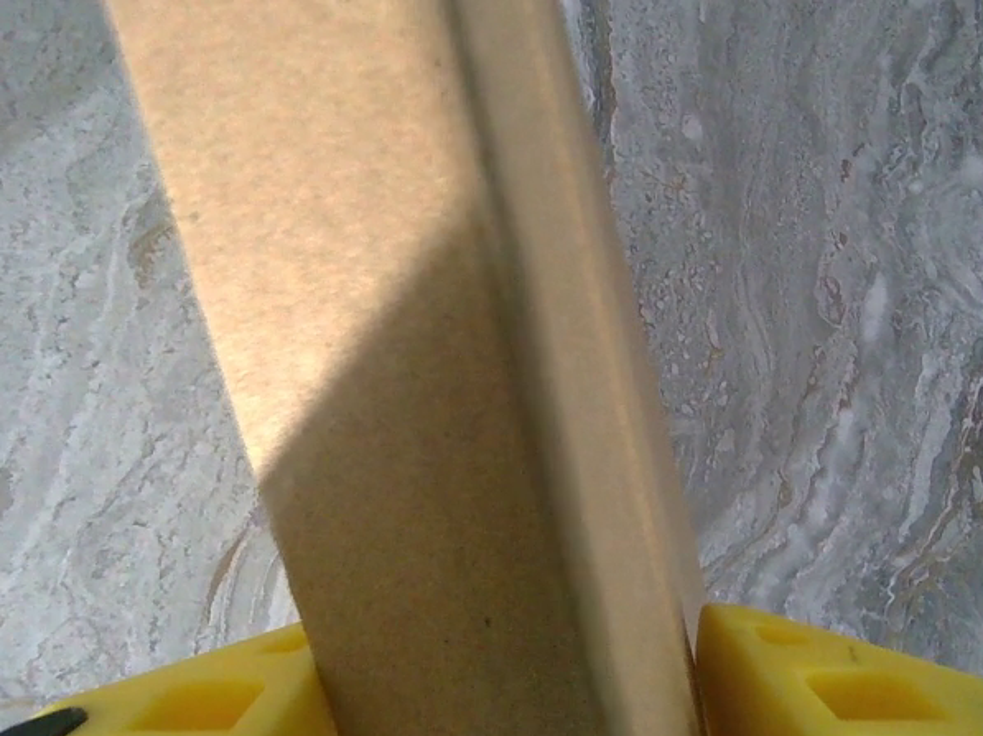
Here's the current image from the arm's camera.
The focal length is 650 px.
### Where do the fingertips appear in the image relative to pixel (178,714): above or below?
Above.

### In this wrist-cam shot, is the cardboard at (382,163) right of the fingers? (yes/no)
No.

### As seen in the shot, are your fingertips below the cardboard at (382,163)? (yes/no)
Yes.

